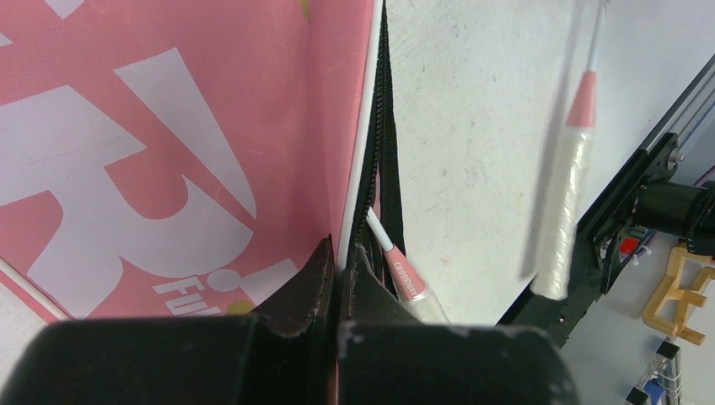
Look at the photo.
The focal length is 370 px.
<question>So which is further, the spot at [658, 134] or the spot at [318, 285]?</question>
<answer>The spot at [658, 134].</answer>
<question>distance camera the spot at [281, 148]
Report lengths in cm.</question>
<answer>19.2 centimeters.</answer>
<question>From where the camera stands, is the spot at [624, 88] or the spot at [706, 116] closer?</question>
<answer>The spot at [624, 88].</answer>
<question>Estimate how far from the lens the spot at [113, 80] is. Report lengths in cm.</question>
<answer>15.6 centimeters.</answer>
<question>I'd like the distance from the camera to the spot at [419, 137]. Report lengths in cm.</question>
<answer>25.5 centimeters.</answer>
<question>Give me the direct distance from the spot at [658, 134] to the spot at [318, 285]. Report lengths in cm.</question>
<answer>55.3 centimeters.</answer>
<question>I want to know how far the spot at [706, 116] is from the spot at [419, 137]. Report lengths in cm.</question>
<answer>54.5 centimeters.</answer>
